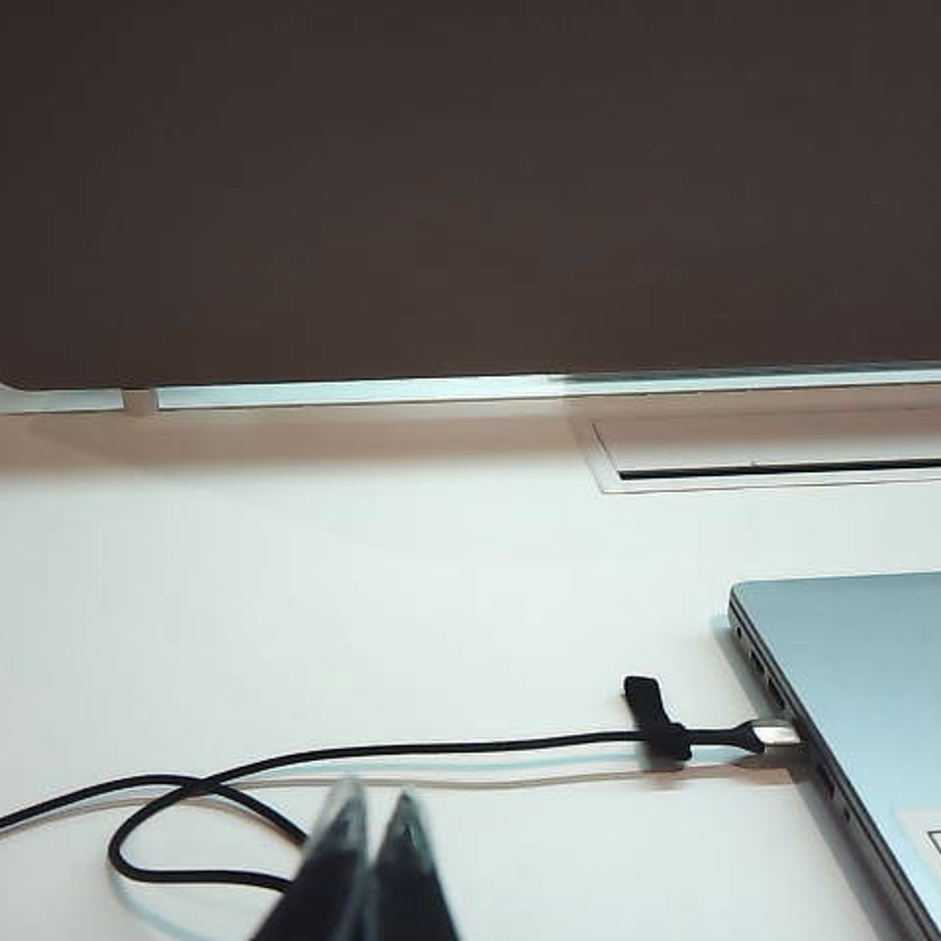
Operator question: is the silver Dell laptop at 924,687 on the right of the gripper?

Yes.

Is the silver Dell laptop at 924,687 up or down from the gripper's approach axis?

Down.

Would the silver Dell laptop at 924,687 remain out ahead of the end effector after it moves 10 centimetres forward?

Yes.

